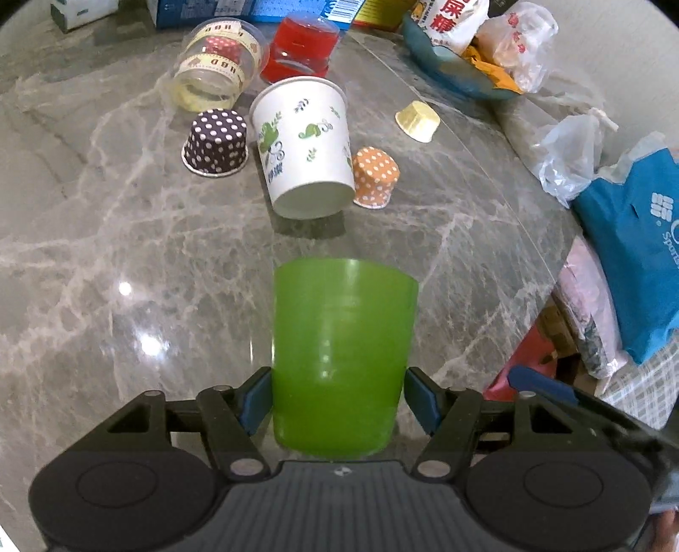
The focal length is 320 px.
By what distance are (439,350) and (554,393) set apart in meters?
0.093

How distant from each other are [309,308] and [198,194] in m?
0.126

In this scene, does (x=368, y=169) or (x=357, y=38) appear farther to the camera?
(x=357, y=38)

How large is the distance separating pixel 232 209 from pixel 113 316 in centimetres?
10.0

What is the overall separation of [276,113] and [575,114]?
590mm

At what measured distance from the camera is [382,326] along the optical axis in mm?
120

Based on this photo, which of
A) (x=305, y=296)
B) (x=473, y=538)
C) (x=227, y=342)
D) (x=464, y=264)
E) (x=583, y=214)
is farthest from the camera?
(x=583, y=214)

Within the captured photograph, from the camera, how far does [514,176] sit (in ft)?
1.289

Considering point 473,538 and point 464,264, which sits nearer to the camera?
point 473,538

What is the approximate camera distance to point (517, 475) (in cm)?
5.2

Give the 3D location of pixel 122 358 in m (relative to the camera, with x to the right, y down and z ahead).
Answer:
(-0.113, 0.030, 0.137)

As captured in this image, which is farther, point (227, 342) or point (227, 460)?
point (227, 342)

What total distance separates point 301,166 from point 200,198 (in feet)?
0.237

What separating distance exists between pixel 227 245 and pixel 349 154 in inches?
3.65

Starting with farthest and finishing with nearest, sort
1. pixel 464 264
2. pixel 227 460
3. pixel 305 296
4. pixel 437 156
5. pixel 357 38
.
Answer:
pixel 357 38 > pixel 437 156 > pixel 464 264 > pixel 305 296 > pixel 227 460

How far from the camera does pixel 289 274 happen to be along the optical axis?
0.413 feet

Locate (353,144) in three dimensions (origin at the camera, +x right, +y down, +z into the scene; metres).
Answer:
(0.014, -0.142, 0.261)

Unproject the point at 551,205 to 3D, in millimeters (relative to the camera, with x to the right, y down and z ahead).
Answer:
(354, -161, 424)

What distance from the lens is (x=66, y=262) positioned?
0.445 ft

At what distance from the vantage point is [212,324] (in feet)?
0.541

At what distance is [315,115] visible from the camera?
0.545 feet

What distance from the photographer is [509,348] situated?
25.9cm

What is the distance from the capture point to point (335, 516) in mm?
47
